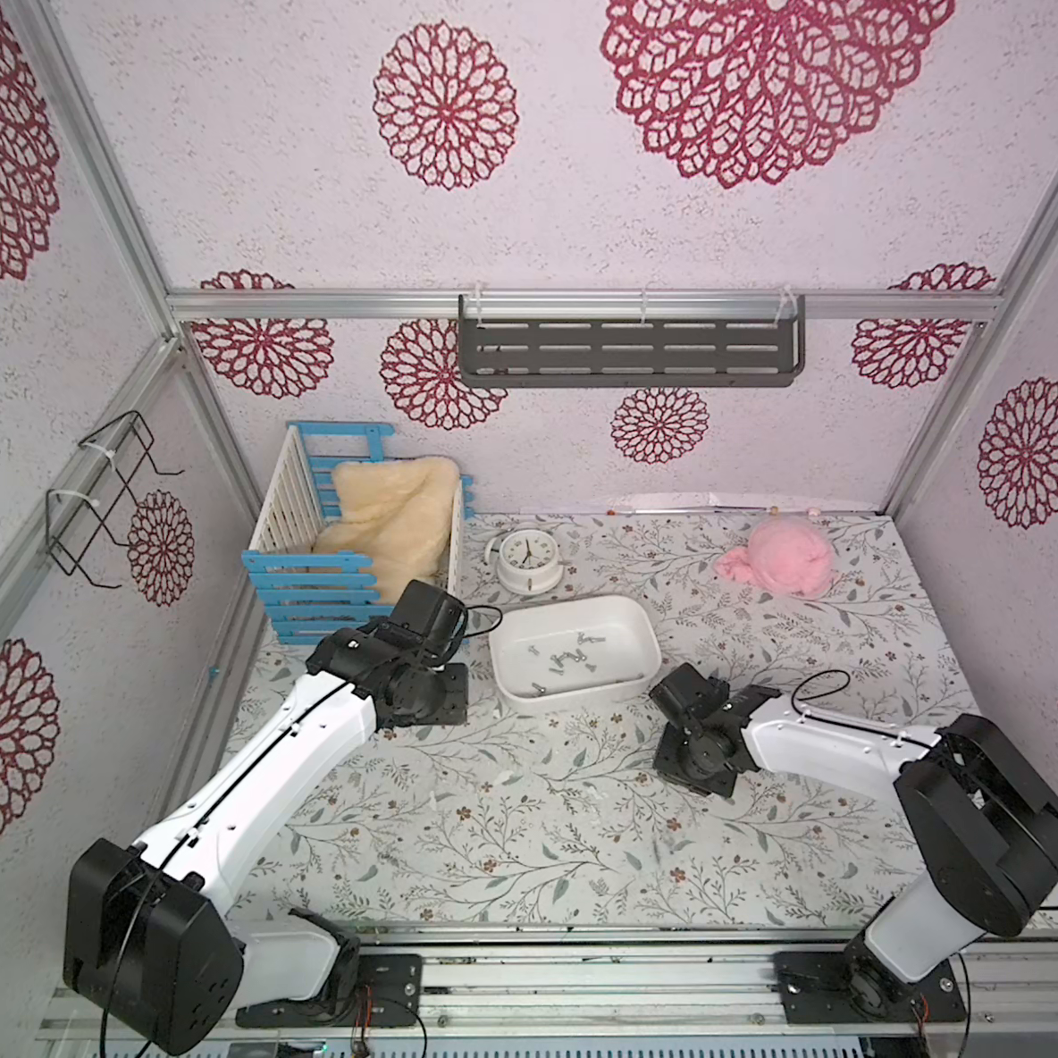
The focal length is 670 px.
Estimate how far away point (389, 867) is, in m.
0.844
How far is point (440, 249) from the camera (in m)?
0.916
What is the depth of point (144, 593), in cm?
93.4
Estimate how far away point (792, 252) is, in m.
0.918
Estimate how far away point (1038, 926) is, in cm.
80.0
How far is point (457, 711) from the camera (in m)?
0.724
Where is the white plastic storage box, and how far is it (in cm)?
(546, 655), 104.2 cm
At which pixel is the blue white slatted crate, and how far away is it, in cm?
(300, 586), 109.8 cm
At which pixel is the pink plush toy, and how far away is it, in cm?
(788, 554), 107.3 cm
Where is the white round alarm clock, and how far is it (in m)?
(524, 560), 1.116 m
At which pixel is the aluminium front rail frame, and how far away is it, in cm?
(644, 989), 76.7 cm
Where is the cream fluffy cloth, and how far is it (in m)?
(398, 513), 1.111 m
